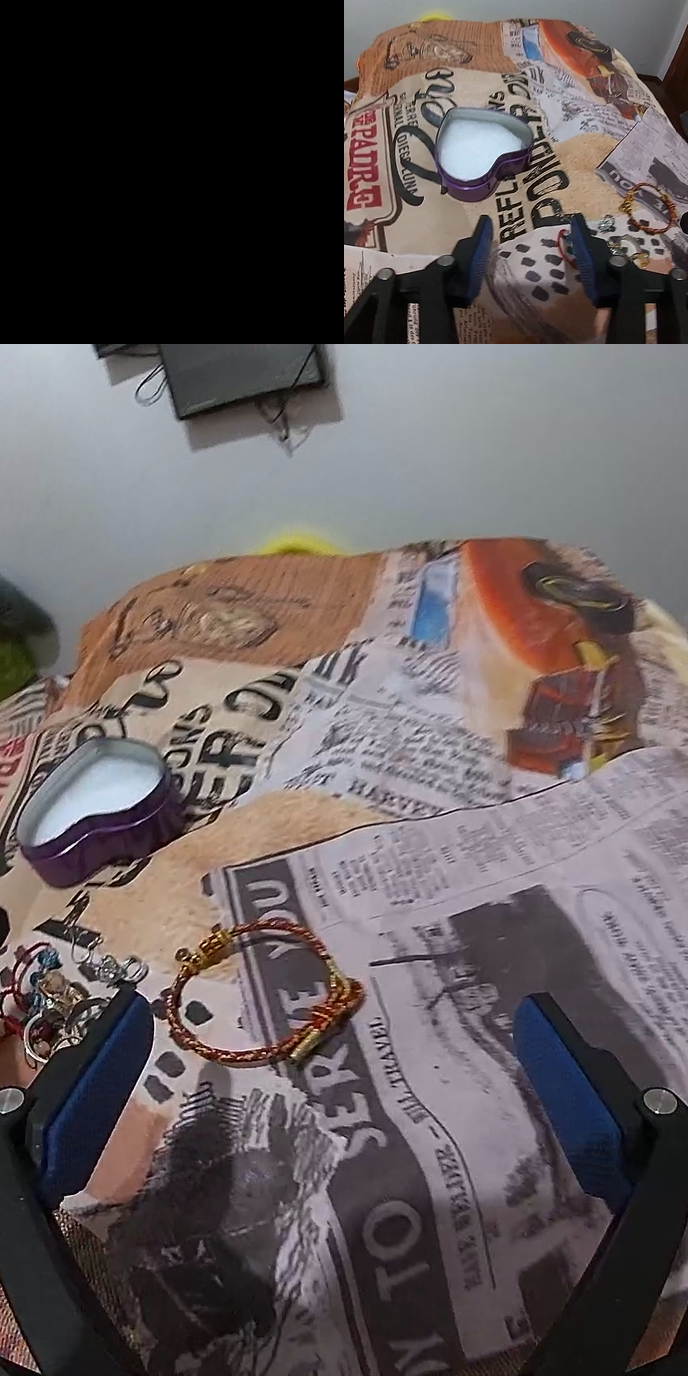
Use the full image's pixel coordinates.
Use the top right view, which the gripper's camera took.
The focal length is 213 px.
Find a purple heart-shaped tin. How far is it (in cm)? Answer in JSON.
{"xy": [483, 159], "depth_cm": 19.4}
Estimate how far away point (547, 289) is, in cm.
11.5
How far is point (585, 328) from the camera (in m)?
0.096
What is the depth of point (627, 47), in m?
1.467
